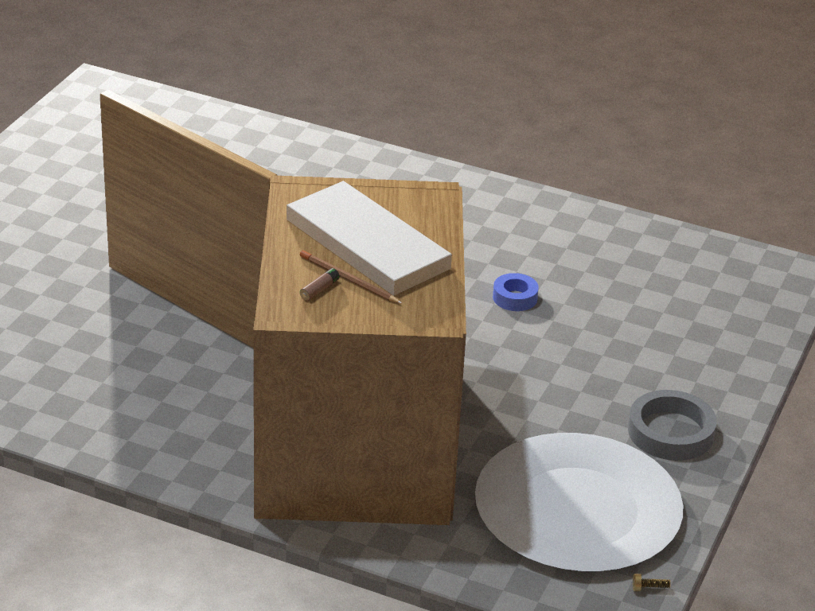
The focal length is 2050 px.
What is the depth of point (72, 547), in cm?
344.5
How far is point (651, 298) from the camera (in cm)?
263.1
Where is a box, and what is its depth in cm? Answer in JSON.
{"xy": [368, 237], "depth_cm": 221.9}
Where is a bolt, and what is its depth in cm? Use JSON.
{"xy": [649, 582], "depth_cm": 218.8}
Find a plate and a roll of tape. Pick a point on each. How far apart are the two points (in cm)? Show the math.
Plate: pixel (579, 501), depth ≈ 230.1 cm
Roll of tape: pixel (667, 443), depth ≈ 235.9 cm
Offset in the image plane ≈ 12.3 cm
Depth offset = 235.9 − 230.1 = 5.8 cm
Straight-line distance = √(offset in the image plane² + depth offset²) = √(12.3² + 5.8²) = 13.6 cm
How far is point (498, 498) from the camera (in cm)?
228.9
